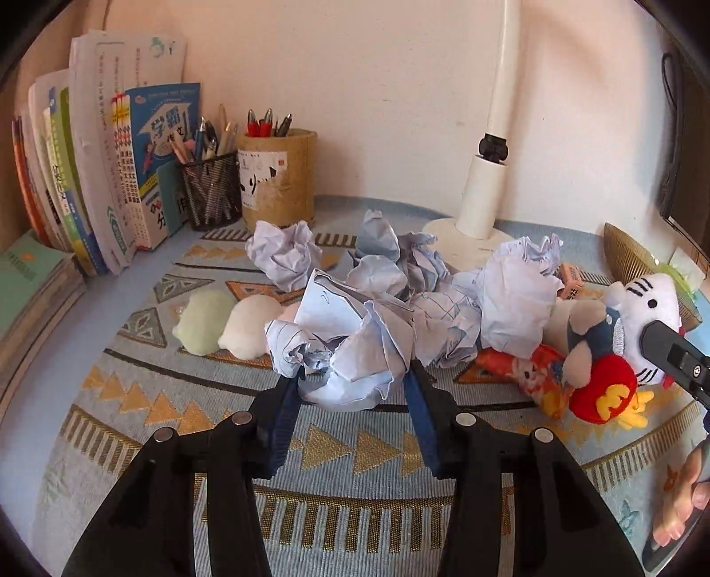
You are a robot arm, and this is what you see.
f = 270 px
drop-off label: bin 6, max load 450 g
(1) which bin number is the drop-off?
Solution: The drop-off is bin 6.
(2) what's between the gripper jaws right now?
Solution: A crumpled piece of white paper is between the jaws.
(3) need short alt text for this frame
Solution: Gripper over a cluttered desk with patterned cloth
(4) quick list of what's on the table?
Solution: books, pen holders, crumpled paper, plush toys, lamp base, woven basket
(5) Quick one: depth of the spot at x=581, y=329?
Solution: 10.3 centimetres
